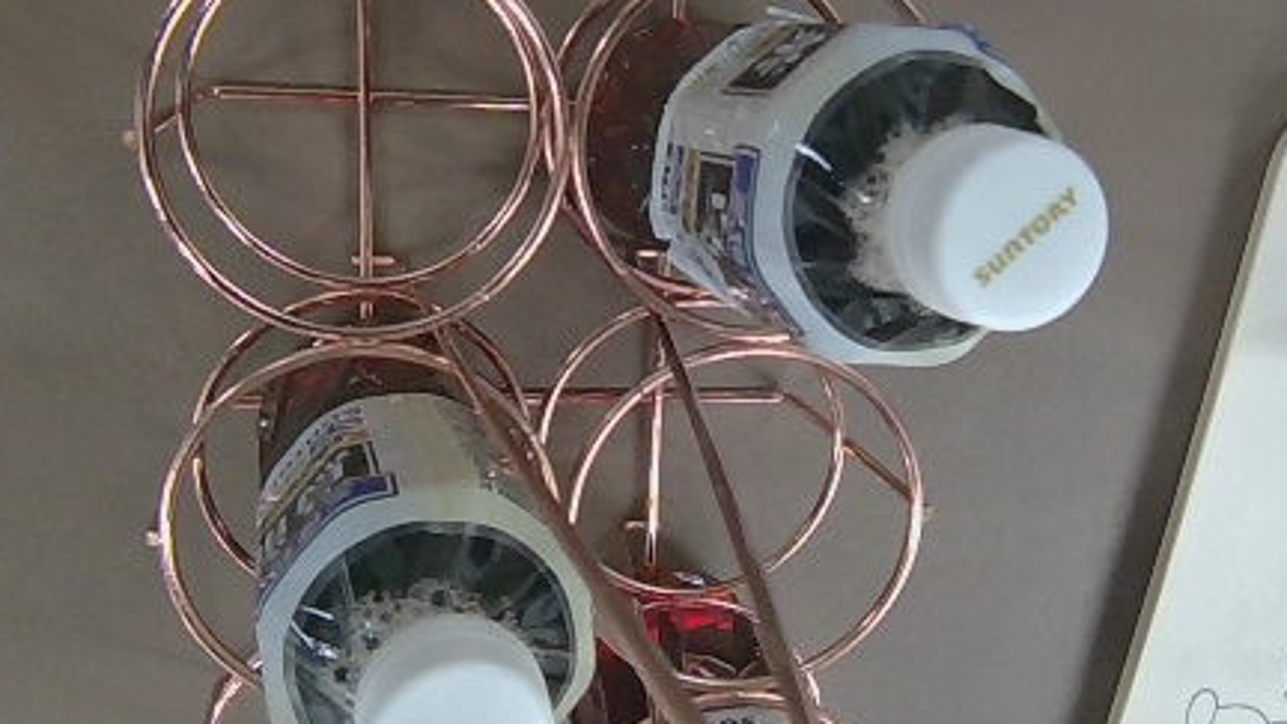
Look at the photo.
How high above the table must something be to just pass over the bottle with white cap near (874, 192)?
7.8 in.
